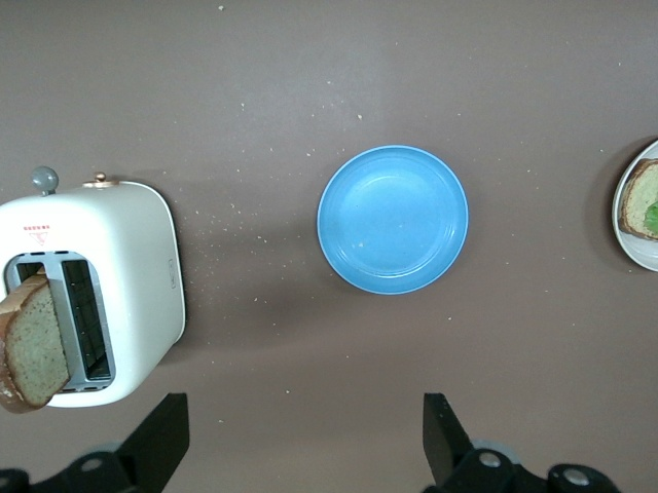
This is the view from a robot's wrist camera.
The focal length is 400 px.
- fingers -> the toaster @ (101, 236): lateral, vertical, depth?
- Left by 0.209 meters, up by 0.057 meters, forward by 0.215 meters.
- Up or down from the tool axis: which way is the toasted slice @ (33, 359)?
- Down.
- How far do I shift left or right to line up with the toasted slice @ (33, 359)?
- Left by 0.258 meters.
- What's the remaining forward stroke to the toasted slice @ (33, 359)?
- 0.185 meters.
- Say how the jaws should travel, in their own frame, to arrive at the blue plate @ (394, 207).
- Right by 0.092 meters, up by 0.087 meters, forward by 0.379 meters.
